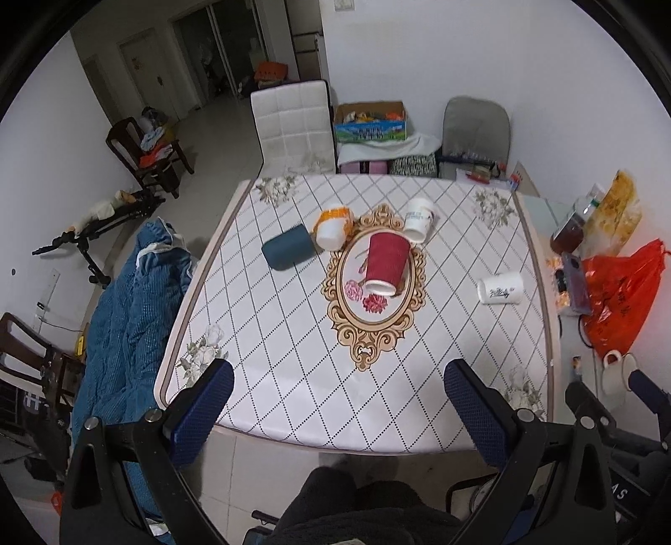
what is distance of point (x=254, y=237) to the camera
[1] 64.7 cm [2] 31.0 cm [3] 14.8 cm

[1]

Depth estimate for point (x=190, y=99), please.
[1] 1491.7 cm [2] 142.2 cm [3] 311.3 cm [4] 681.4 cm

[3]

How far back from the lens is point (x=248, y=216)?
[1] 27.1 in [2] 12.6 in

[1]

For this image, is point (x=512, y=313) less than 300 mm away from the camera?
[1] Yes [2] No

[2]

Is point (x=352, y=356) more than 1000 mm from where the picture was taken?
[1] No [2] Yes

[1]

